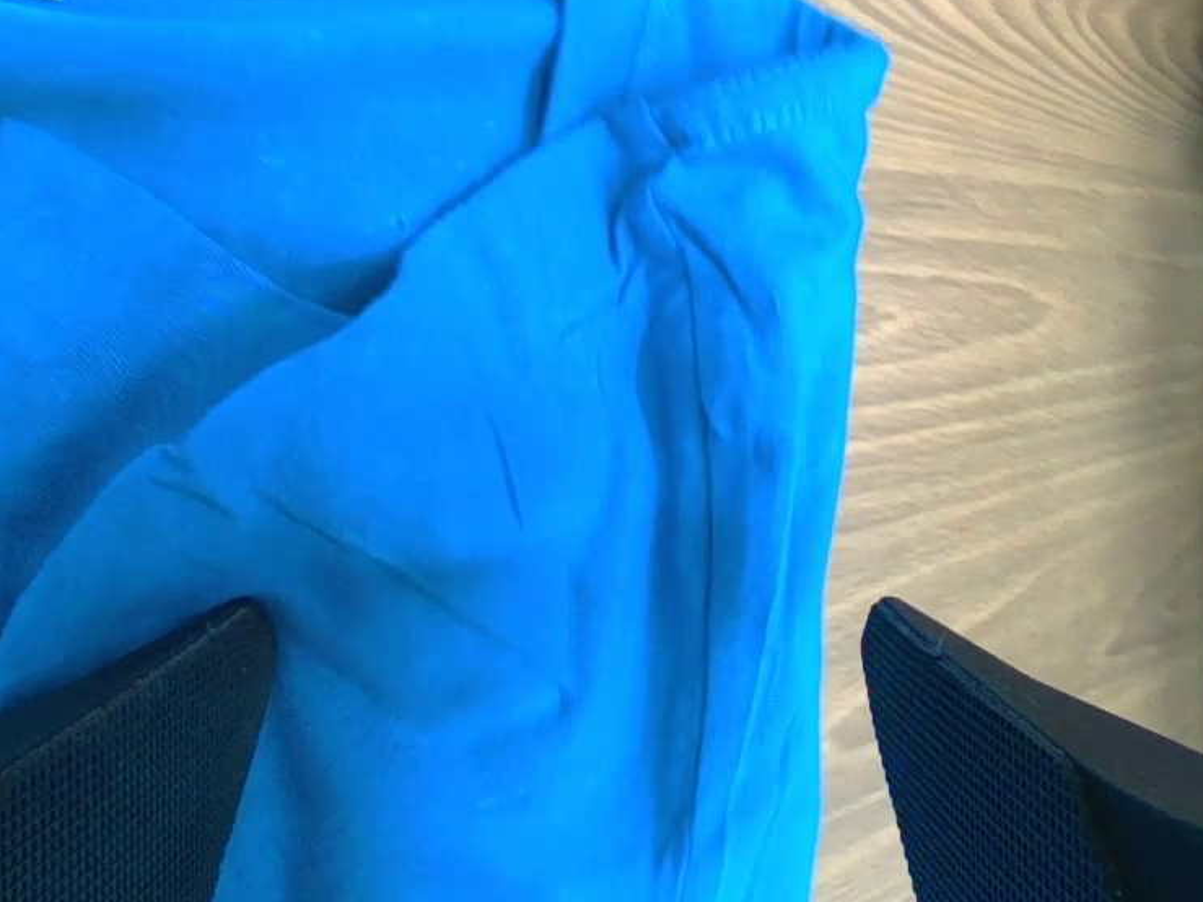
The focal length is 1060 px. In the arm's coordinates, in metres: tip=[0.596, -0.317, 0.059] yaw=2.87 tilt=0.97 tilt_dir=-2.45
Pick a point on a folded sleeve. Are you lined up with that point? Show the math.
Folded sleeve: pixel (534, 448)
Going straight down, the gripper lands at: (491, 597)
Error right in the picture ~ 0.008 m
Error up in the picture ~ 0.023 m
Picture right, in the arm's axes = (cos(yaw), sin(yaw)) = (cos(2.87), sin(2.87)) = (-0.963, 0.268)
Picture up, in the arm's axes = (-sin(yaw), cos(yaw)) = (-0.268, -0.963)
Move = error right * picture right + error up * picture up = 0.008 * (-0.963, 0.268) + 0.023 * (-0.268, -0.963) = (-0.014, -0.020) m
Target = tip + move = (0.596, -0.317) + (-0.014, -0.020) = (0.582, -0.337) m
Length of the move = sqrt((-0.014)**2 + (-0.020)**2) = 0.024 m
Lined up (within 0.02 m)? 0.024 >= 0.02, so no
